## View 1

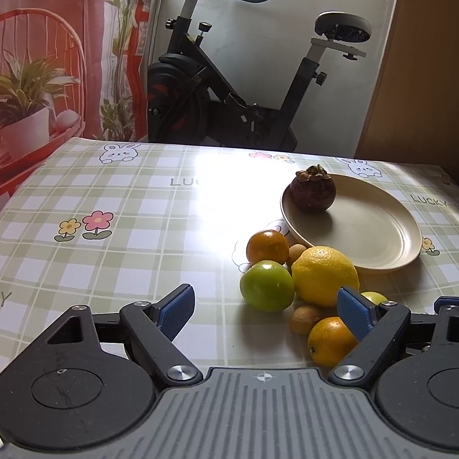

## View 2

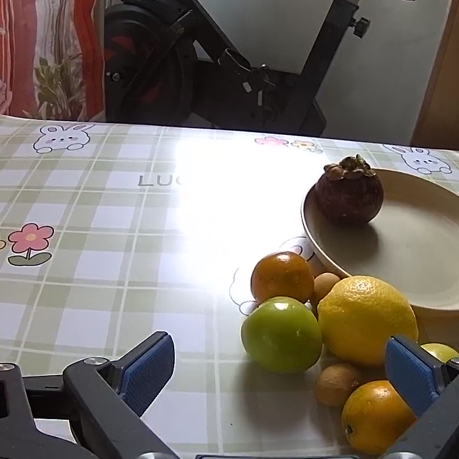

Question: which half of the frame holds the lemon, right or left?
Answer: right

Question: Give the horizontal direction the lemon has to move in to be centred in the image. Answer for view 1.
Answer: left

